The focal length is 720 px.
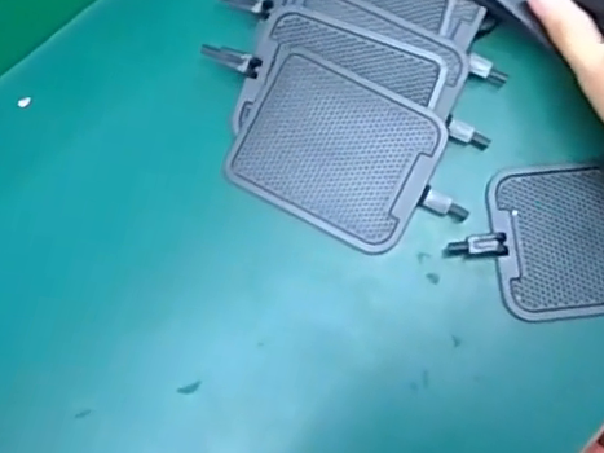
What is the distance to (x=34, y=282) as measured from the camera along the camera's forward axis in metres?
0.39

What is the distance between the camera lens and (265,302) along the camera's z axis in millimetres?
376

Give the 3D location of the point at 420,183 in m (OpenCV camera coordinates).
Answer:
(0.061, -0.022, 0.366)

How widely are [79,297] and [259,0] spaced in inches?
7.09

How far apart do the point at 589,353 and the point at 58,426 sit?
0.859 ft

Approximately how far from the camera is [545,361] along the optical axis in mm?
361

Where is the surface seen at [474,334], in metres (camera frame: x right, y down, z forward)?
(0.086, 0.054, 0.364)

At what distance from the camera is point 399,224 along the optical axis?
0.37m

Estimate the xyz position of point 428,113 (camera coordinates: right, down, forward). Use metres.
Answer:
(0.065, -0.058, 0.367)

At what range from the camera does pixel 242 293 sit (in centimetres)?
37.8

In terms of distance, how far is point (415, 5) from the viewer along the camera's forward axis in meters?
0.38

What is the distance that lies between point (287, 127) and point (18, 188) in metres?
0.14

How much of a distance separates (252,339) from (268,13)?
0.558 ft

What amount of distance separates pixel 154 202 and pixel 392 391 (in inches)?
6.10

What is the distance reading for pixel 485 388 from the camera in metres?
0.36

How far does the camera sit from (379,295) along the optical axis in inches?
14.56

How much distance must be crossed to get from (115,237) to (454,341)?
182 millimetres

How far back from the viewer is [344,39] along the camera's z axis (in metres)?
0.38
